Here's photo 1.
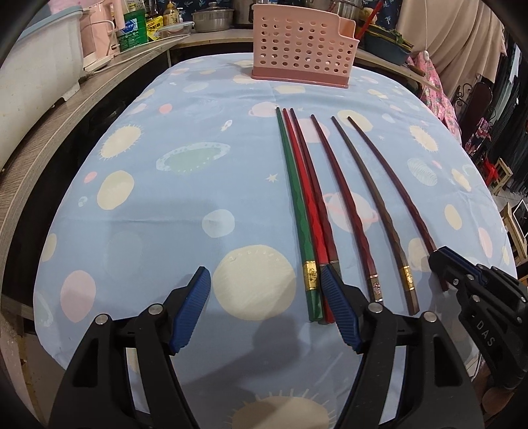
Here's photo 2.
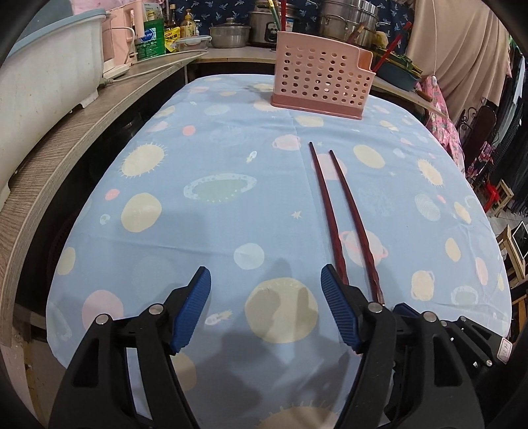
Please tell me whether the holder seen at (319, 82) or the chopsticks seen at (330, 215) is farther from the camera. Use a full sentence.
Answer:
From the camera's viewpoint, the farther of the holder seen at (319, 82) and the chopsticks seen at (330, 215) is the holder.
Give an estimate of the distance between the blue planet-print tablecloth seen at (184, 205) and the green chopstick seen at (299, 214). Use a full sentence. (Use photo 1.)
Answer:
The vector from the blue planet-print tablecloth seen at (184, 205) to the green chopstick seen at (299, 214) has a length of 9.1 cm.
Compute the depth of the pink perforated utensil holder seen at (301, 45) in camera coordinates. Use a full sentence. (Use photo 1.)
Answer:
Looking through the camera, the pink perforated utensil holder seen at (301, 45) is about 24.4 cm away.
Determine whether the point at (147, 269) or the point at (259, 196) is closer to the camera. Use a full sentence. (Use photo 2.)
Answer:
Comparing the point at (147, 269) and the point at (259, 196), the smaller distance from the camera belongs to the point at (147, 269).
